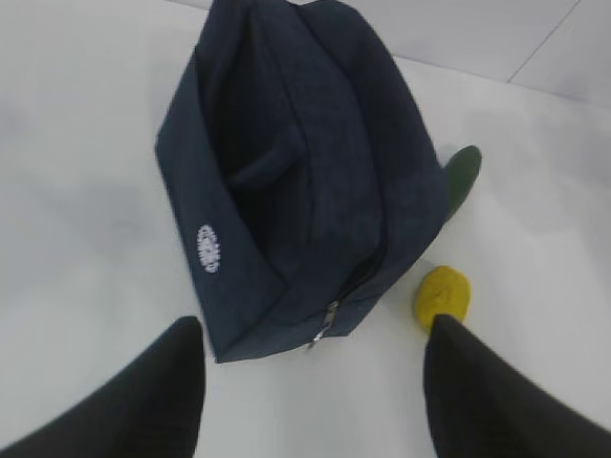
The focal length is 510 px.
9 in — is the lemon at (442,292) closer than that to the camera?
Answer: no
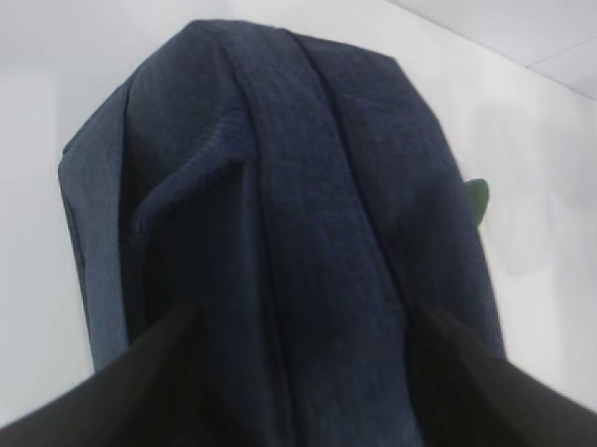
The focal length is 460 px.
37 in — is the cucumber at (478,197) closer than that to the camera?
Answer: yes
